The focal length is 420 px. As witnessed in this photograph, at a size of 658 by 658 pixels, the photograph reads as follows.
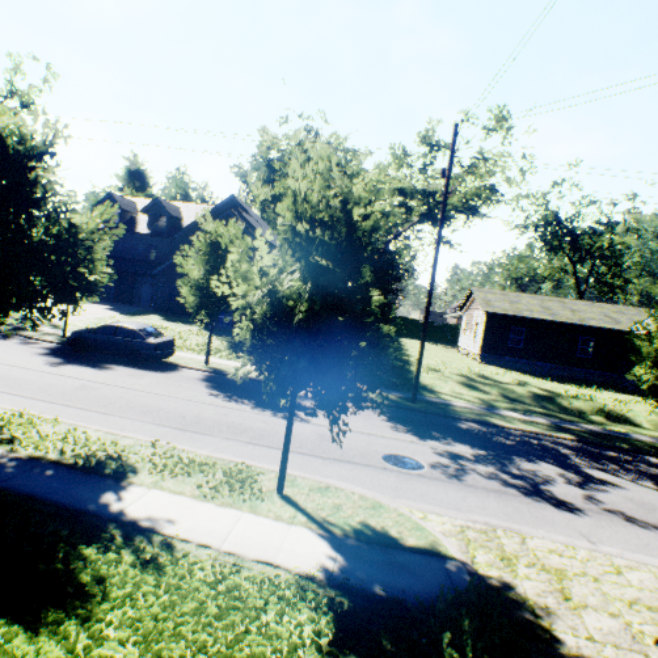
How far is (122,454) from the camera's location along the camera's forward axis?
341 inches

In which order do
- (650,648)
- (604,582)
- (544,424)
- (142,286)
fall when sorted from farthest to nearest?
(142,286) → (544,424) → (604,582) → (650,648)

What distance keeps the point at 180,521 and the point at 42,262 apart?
633cm

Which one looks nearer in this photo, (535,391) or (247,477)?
(247,477)

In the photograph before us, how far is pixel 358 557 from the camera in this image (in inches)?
258

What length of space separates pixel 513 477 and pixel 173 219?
3723cm

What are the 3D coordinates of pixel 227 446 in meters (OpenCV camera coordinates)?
(-2.56, 2.91, 10.39)

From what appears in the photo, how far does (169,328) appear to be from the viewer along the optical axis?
29.3 meters

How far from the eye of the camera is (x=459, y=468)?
11.6m

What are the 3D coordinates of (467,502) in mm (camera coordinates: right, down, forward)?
(2948, 3744, 9466)

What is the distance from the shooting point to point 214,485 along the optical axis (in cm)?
788

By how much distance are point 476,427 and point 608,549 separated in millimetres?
8081

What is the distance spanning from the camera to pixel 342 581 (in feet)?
19.5

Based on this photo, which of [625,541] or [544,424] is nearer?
[625,541]

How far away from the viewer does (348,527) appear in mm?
7379

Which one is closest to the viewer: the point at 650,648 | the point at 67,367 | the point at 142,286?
the point at 650,648

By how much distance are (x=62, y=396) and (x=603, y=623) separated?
13.2 metres

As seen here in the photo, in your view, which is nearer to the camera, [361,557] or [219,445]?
[361,557]

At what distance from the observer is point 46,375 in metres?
13.9

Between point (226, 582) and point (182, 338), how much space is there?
2285cm

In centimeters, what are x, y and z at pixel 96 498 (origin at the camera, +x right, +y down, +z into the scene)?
(-389, 282, 683)

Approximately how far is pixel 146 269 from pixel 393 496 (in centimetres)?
3503

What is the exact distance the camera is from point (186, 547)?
19.7 ft
